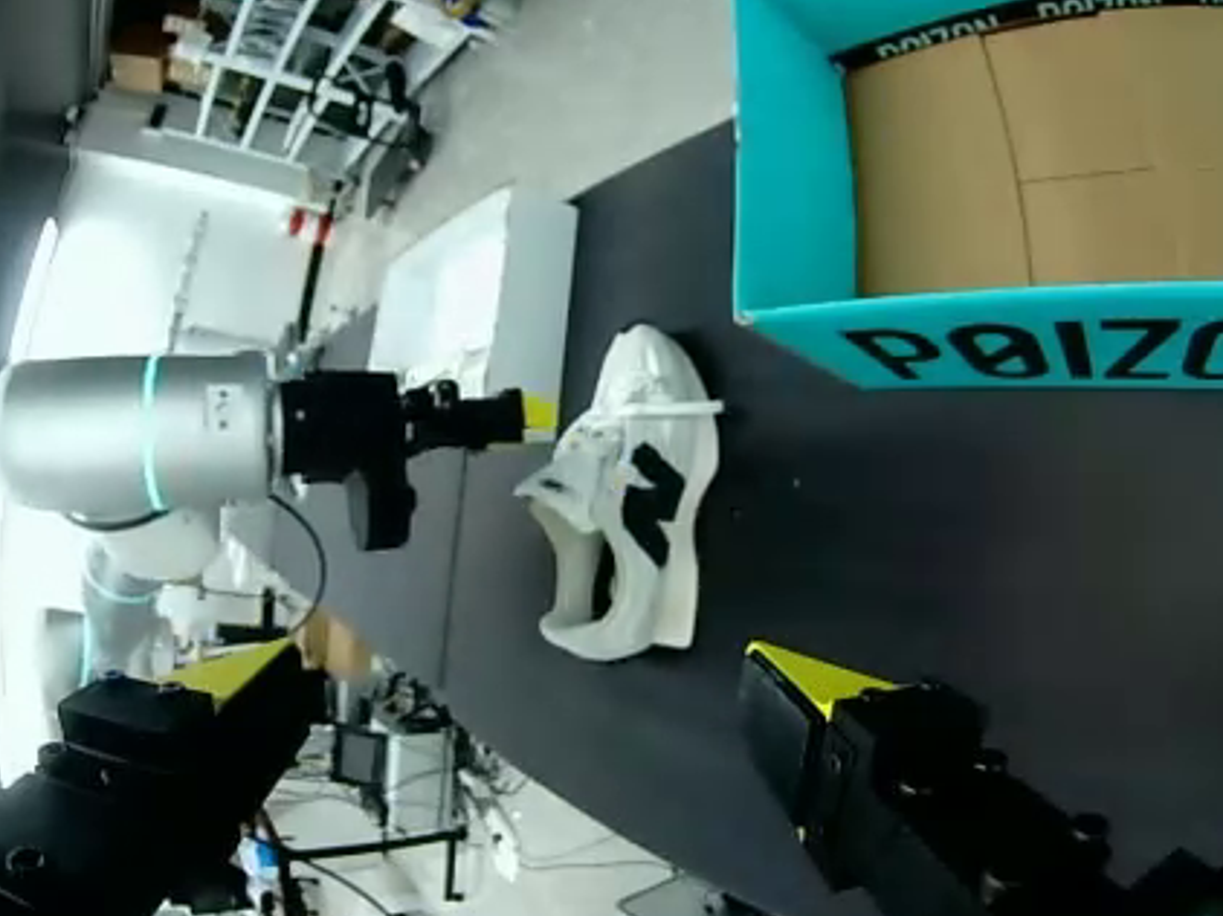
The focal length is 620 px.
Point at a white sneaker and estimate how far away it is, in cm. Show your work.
Pixel: (633, 465)
Edges: (590, 660), (639, 327)
Size in the image = √((639 - 590)² + (660 - 327)²) = 337 px
True size ≈ 28.2 cm
Distance from the camera = focal length × true size / size in the image = 620 × 28.2 / 337 = 51.9 cm
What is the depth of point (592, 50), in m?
2.18
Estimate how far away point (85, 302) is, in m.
3.87
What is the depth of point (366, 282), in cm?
400.0
